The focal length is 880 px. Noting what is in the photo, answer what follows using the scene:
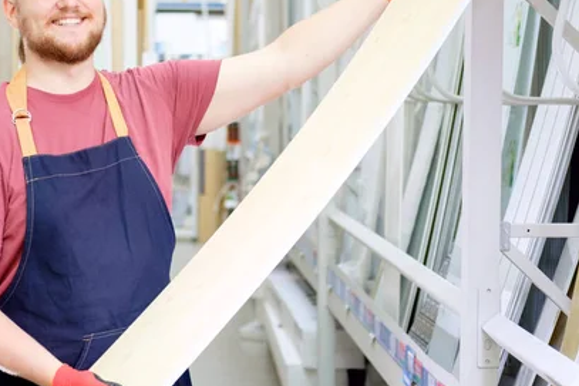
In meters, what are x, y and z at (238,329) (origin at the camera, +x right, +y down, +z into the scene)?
(-0.33, 0.87, 5.58)

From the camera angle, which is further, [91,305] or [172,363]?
[91,305]

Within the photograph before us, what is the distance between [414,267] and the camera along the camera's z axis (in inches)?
82.6

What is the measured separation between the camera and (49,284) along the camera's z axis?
1.71 meters

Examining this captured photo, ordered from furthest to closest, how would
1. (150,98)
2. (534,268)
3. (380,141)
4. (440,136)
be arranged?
(380,141) → (440,136) → (150,98) → (534,268)

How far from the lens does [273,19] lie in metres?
5.08

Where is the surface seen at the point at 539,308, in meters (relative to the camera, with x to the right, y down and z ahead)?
(0.55, 0.25, 1.98)

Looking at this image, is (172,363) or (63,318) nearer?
(172,363)

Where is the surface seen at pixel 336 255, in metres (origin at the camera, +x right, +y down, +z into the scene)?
(0.18, 0.24, 3.43)

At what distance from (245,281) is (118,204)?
54 centimetres

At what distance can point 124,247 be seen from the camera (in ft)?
5.73

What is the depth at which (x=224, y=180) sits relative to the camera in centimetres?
863

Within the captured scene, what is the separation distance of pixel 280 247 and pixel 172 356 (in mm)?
247

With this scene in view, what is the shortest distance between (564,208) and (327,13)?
66 centimetres

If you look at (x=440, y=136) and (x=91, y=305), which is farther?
(x=440, y=136)

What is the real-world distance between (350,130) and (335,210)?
6.66 ft

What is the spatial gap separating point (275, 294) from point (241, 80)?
2813 millimetres

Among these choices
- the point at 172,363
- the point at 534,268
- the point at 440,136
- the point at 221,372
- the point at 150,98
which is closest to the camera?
the point at 172,363

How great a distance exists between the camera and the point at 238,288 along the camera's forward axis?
4.34ft

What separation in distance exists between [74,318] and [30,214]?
223 millimetres

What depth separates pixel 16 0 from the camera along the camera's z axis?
1820mm

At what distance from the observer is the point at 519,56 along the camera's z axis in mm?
1998

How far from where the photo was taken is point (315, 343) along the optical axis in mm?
3654
